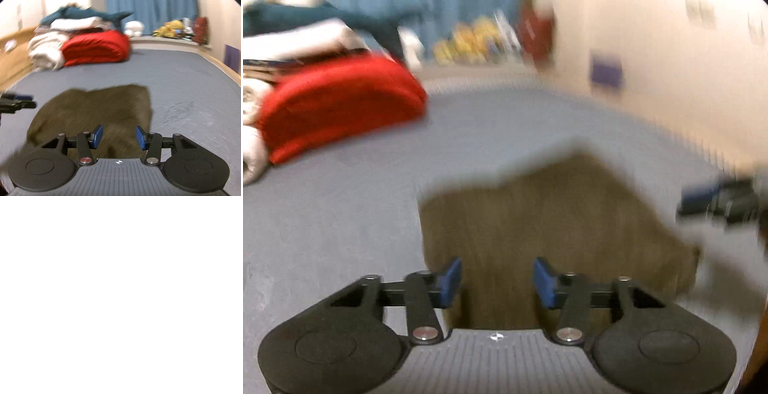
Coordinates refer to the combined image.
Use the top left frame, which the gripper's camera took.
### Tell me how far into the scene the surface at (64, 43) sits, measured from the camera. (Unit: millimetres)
892 millimetres

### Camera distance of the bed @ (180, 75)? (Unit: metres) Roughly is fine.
0.59 metres

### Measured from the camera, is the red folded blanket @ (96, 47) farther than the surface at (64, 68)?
no

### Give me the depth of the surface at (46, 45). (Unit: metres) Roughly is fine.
0.90 metres

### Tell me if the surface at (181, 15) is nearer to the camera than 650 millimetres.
no

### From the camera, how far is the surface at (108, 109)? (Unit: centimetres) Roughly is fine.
29 centimetres

